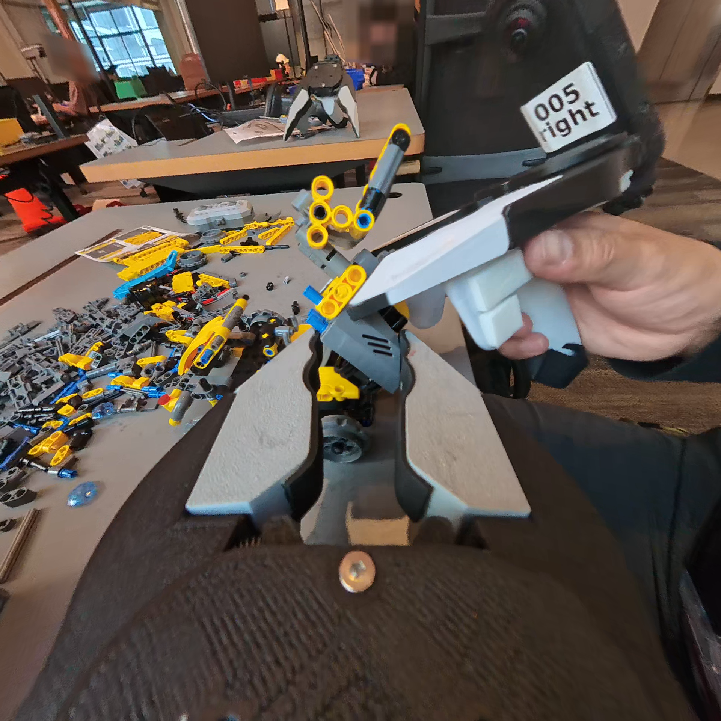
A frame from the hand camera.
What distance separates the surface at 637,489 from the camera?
The camera sees the surface at 637,489 at a depth of 25.4 cm.

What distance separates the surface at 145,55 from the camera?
The camera sees the surface at 145,55 at a depth of 482.1 cm.

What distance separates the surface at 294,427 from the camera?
The camera sees the surface at 294,427 at a depth of 8.1 cm.

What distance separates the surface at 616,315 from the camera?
The camera sees the surface at 616,315 at a depth of 15.9 cm.

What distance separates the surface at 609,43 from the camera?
The camera sees the surface at 609,43 at a depth of 13.2 cm.

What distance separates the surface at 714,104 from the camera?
The camera sees the surface at 714,104 at a depth of 386.2 cm.

